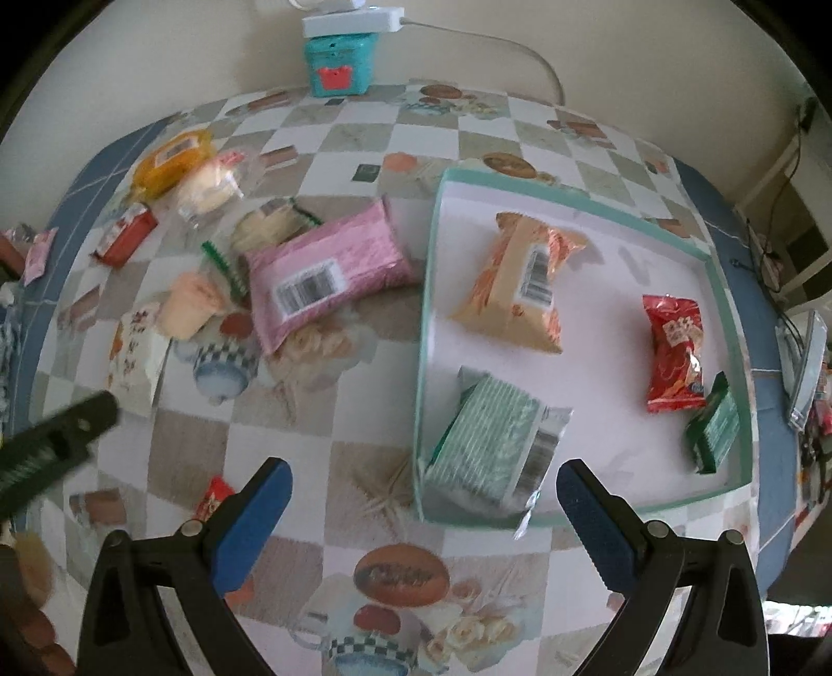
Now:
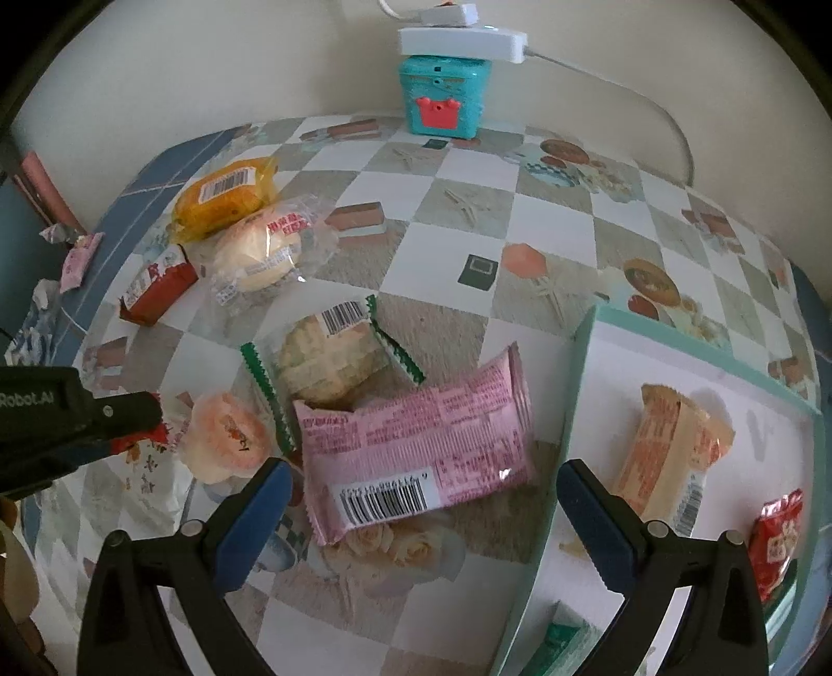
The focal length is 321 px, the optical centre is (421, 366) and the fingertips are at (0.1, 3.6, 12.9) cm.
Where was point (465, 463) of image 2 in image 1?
[356, 252]
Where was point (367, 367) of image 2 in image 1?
[291, 228]
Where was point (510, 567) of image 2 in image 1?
[412, 346]
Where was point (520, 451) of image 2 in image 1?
[395, 247]
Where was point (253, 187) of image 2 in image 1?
[197, 149]
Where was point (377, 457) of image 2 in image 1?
[299, 257]
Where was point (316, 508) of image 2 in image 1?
[262, 319]
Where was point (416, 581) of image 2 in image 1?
[342, 369]
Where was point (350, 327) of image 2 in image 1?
[278, 210]
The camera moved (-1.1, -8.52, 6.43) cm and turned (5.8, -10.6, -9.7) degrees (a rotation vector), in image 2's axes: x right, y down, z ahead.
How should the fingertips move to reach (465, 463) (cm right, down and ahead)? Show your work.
In image 1: (356, 252)
Lens distortion: too large to triangulate
Estimated depth ~ 11.6 cm
Right of the camera ~ 1.7 cm
Down from the camera ~ 3.7 cm
Offset = (right, down, depth) - fingertips = (1.7, 3.7, 11.6) - (0.1, 3.6, 12.9) = (1.6, 0.1, -1.3) cm
Between the fingers? yes
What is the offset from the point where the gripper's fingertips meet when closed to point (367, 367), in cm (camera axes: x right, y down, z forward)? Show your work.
In image 1: (291, 228)
Lens distortion: too large to triangulate
Estimated depth ~ 14.9 cm
Right of the camera = (x - centre x) * depth / focal length = (367 - 421) * 14.9 / 321 = -2.5 cm
Down from the camera = (y - centre y) * depth / focal length = (367 - 366) * 14.9 / 321 = 0.0 cm
Offset = (right, down, depth) - fingertips = (-2.5, 0.0, 14.9) - (0.1, 3.6, 12.9) = (-2.6, -3.6, 2.0) cm
Between the fingers? no
